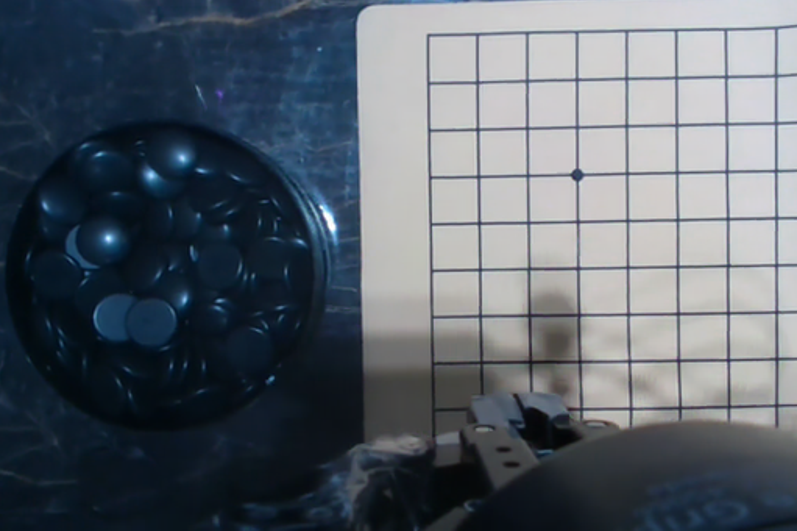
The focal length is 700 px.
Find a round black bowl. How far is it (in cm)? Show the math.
Position in the image: (304, 225)
Edge pixels: (68, 401), (250, 147)
Span in the image = sqrt((250 - 68)^2 + (401 - 147)^2) = 312 px
Real span ≈ 13.0 cm
Depth = focal length * real span / span in the image = 700 * 13.0 / 312 = 29.2 cm
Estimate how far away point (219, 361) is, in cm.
30.1
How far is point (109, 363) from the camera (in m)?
0.294
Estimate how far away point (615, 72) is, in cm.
33.9
